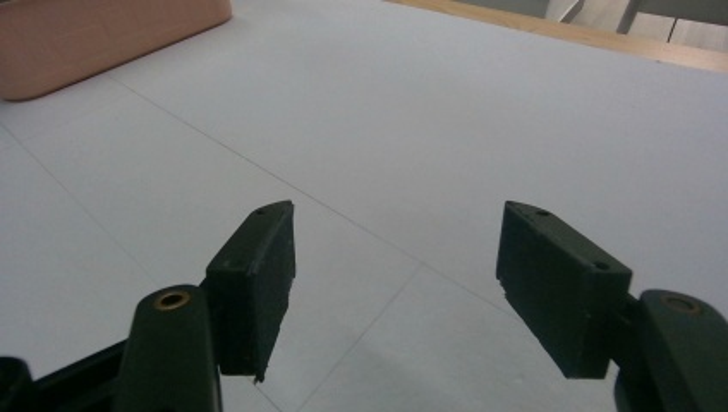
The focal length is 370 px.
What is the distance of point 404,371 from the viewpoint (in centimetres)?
15.4

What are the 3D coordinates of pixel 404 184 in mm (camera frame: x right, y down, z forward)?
(25, -13, 232)

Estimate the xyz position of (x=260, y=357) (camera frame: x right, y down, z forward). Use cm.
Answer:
(-2.0, 3.0, 7.3)

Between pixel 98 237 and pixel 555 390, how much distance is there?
24.3cm

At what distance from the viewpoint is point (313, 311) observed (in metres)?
0.175

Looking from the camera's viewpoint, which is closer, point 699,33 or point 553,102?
point 553,102

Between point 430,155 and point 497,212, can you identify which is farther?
point 430,155

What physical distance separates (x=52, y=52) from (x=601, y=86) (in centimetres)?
46.0

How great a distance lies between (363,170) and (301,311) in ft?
0.338

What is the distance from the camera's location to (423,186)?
230 millimetres

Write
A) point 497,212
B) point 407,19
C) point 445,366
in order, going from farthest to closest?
point 407,19
point 497,212
point 445,366

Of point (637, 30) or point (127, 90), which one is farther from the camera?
point (637, 30)

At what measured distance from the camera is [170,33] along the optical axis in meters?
0.382

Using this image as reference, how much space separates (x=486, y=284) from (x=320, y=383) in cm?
9.0

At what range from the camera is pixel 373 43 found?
373mm

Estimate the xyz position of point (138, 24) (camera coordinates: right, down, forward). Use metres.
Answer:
(-0.215, -0.173, 0.354)

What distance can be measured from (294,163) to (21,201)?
0.573ft

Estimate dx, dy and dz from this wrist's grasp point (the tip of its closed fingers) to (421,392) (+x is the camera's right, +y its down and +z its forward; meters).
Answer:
(0.014, 0.068, 0.036)

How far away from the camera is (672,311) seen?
0.064 metres

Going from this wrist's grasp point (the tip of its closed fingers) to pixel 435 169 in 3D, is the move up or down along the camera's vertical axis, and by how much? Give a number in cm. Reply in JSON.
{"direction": "up", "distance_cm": 3.0}

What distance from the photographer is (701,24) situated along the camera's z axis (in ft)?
5.193

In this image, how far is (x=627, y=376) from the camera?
6.7cm

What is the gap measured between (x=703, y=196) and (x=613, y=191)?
0.048m

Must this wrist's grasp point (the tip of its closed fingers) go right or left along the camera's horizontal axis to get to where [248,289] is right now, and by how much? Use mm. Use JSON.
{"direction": "left", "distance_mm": 30}

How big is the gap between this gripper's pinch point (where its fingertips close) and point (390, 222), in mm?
100

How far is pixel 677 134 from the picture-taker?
25.4 cm

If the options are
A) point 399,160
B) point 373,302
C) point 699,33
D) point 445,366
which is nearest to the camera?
point 445,366
